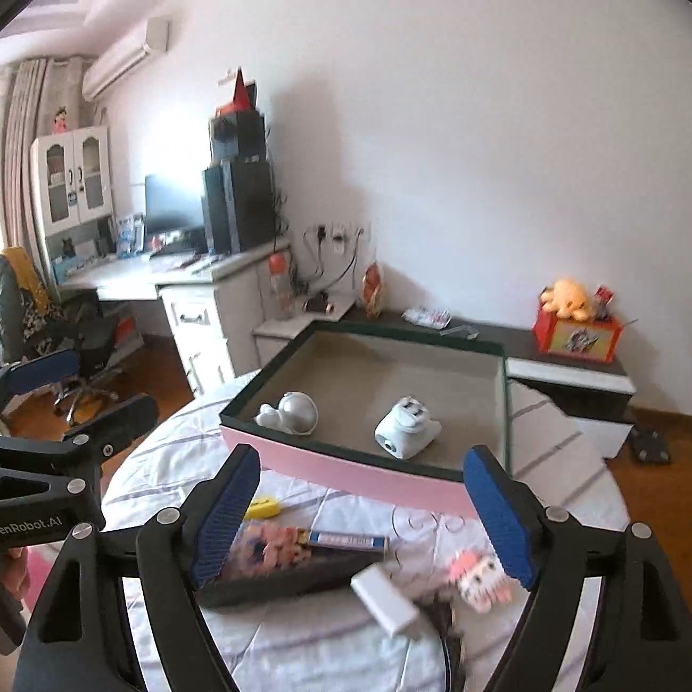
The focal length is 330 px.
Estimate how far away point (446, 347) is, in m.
0.433
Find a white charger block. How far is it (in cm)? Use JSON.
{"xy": [385, 595], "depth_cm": 17.6}
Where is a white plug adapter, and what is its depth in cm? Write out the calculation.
Location: (406, 426)
Edge pixels: (386, 450), (427, 409)
Span in pixels = sqrt((427 - 386)^2 + (450 - 409)^2) = 58 px
True span ≈ 5.7 cm
Distance = focal length * true span / span in pixels = 330 * 5.7 / 58 = 32.4 cm
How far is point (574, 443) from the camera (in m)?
0.316
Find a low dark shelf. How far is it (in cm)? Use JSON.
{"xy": [552, 356], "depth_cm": 105.3}
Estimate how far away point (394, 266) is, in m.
1.309
